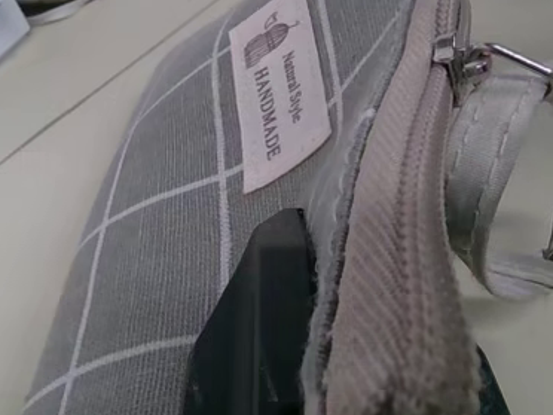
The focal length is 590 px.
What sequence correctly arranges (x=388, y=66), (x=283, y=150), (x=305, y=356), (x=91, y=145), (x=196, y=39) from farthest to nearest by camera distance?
(x=91, y=145)
(x=196, y=39)
(x=283, y=150)
(x=388, y=66)
(x=305, y=356)

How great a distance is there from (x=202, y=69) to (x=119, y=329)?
76mm

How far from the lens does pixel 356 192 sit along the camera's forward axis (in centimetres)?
6.9

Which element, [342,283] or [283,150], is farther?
[283,150]

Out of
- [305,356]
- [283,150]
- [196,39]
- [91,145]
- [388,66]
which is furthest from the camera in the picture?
[91,145]

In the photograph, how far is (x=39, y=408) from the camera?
0.11 metres

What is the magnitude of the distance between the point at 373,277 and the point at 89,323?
0.254ft

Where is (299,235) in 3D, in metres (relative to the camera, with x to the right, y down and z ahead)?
(0.003, 0.004, 0.080)

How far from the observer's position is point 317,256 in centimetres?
7.3

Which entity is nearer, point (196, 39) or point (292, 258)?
point (292, 258)

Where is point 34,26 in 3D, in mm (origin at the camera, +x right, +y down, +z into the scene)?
(-152, -114, 359)

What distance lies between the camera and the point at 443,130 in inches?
3.02

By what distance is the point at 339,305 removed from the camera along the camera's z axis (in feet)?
0.20

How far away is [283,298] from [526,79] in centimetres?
4.6

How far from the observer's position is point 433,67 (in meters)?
0.09

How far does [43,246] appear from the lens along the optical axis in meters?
0.18

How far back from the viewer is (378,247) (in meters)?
0.06

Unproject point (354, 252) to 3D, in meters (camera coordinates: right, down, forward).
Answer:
(0.008, 0.005, 0.064)

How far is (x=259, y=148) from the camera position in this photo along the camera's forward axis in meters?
0.12

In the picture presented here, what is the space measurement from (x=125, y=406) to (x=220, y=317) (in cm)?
3.7

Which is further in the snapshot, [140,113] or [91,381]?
[140,113]

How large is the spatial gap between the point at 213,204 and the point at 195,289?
0.066ft
